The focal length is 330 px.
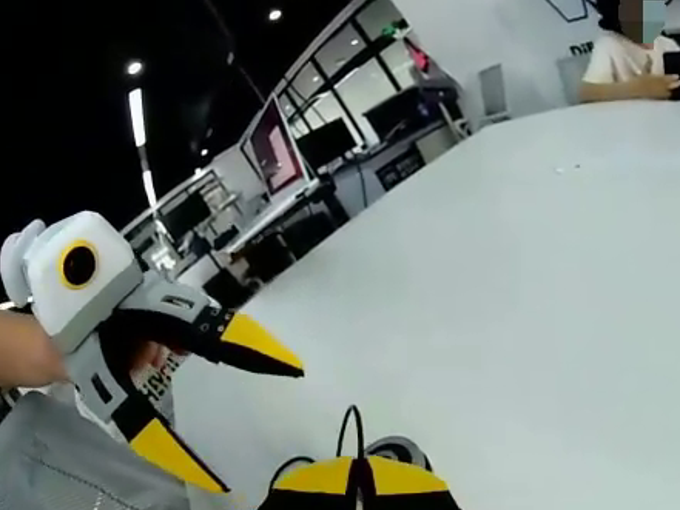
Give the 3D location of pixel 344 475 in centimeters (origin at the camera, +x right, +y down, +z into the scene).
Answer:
(0.0, 6.5, 8.1)

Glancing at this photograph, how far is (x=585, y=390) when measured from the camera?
0.124m

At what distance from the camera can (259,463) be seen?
0.683ft

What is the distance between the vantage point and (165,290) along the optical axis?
17.7 centimetres

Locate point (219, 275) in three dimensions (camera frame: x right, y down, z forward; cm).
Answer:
(-119.3, 17.7, 308.0)

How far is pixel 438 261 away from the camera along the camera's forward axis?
1.115 ft

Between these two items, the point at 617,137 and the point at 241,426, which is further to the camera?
the point at 617,137

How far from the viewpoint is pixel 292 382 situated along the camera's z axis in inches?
11.25

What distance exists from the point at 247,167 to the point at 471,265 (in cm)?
475.1

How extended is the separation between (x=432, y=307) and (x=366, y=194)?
1.734 meters

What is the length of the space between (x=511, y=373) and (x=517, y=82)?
2.066m

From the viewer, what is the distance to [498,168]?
0.515 metres

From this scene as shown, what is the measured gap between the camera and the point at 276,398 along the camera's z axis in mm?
275

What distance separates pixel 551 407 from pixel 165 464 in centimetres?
19.5

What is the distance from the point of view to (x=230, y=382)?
0.352m

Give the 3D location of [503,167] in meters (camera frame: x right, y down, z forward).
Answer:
(0.282, -0.162, 0.509)

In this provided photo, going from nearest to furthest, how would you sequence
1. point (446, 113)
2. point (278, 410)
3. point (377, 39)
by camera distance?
point (278, 410) → point (446, 113) → point (377, 39)

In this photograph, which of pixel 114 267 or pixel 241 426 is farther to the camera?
pixel 241 426

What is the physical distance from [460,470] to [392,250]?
1.083 feet

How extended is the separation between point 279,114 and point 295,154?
0.105 metres

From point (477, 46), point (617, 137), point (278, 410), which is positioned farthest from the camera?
point (477, 46)

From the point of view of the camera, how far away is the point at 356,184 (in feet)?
6.361
